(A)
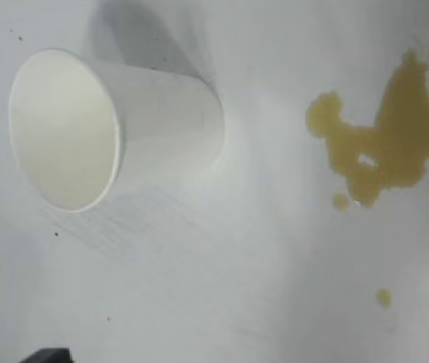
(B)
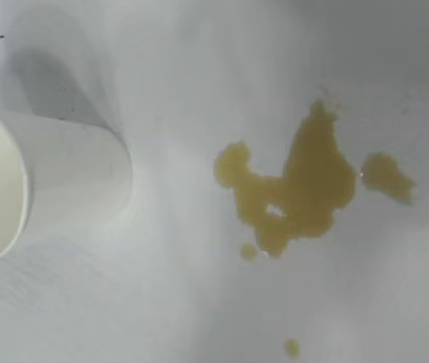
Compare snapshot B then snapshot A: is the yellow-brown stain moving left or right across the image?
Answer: Right
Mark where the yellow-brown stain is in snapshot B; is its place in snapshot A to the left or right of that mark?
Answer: Right
